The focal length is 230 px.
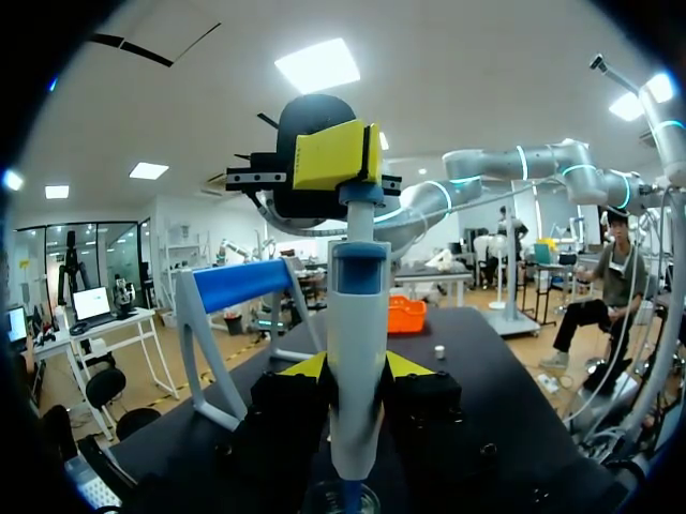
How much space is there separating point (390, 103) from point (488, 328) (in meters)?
2.495

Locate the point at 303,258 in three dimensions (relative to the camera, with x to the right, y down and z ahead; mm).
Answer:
(-1354, -255, 6024)

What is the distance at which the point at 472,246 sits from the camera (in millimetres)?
4875

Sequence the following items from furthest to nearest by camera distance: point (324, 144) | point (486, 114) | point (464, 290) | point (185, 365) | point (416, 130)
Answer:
point (464, 290) > point (416, 130) > point (486, 114) > point (185, 365) > point (324, 144)

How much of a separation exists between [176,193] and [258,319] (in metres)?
3.348

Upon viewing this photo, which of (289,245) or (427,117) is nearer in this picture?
(427,117)

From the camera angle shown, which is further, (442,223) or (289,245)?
(289,245)

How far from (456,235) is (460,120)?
10.567ft

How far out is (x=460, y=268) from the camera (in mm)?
1966

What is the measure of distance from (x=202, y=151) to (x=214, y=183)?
4.529 feet

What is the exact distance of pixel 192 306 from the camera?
0.252 m

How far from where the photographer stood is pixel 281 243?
633.9 centimetres

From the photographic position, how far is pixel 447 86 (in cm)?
162.8

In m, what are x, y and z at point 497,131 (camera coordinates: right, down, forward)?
(2.106, -2.015, 2.398)

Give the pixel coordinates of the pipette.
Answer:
(357,310)

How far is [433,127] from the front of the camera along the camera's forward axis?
260.0 centimetres

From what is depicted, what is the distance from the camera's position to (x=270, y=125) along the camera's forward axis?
221.7cm

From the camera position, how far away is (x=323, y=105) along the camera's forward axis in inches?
6.05
